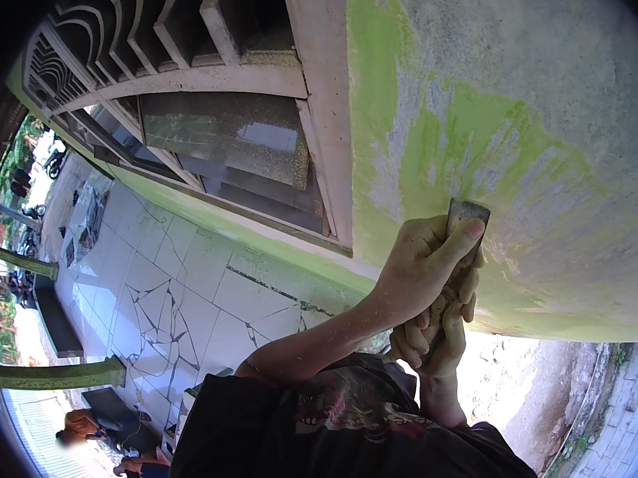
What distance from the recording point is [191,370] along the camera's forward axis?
1.921 meters

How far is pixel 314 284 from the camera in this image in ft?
6.656

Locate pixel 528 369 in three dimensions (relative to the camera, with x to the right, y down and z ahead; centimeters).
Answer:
(232.4, 145.0, 168.0)

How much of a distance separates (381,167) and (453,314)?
147 mm

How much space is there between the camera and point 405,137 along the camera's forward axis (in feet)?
0.490

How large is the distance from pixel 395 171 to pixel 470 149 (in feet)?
0.241

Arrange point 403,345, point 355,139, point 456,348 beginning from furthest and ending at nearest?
point 403,345, point 456,348, point 355,139

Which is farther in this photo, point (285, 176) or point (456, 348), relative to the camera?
point (285, 176)

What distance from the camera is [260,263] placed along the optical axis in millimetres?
2147

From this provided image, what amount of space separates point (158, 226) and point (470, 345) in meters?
3.613

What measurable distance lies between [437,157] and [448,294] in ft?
0.415

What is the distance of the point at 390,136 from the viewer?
0.156 m

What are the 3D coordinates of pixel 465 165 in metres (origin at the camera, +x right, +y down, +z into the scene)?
(0.100, -0.052, 0.143)

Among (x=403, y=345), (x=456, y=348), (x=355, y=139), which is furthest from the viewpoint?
(x=403, y=345)

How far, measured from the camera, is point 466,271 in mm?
190

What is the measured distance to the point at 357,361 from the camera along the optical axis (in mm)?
525

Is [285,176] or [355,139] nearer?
[355,139]

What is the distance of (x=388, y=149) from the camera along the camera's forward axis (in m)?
0.171

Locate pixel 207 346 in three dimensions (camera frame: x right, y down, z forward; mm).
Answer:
(-1076, 990, 1982)

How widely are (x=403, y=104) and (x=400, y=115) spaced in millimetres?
11

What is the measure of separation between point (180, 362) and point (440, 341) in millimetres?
2583

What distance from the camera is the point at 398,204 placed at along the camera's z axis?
0.245m

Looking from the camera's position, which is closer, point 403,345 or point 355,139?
point 355,139
